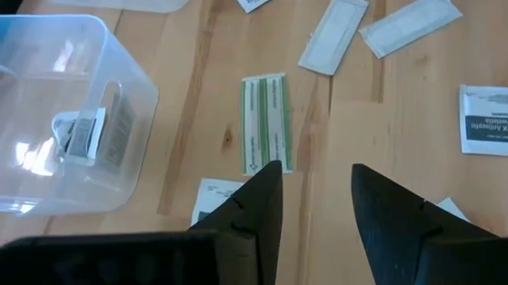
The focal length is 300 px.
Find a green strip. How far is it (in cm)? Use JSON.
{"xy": [283, 79], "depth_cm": 26.3}
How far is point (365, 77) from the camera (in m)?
0.255
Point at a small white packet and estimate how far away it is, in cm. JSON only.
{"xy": [492, 112], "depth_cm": 23.2}
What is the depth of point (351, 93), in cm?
25.2
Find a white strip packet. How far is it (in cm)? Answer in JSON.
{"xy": [419, 18], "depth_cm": 26.9}
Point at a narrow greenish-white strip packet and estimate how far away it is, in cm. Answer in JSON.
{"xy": [265, 106], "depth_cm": 25.6}
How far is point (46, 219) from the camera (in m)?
0.244
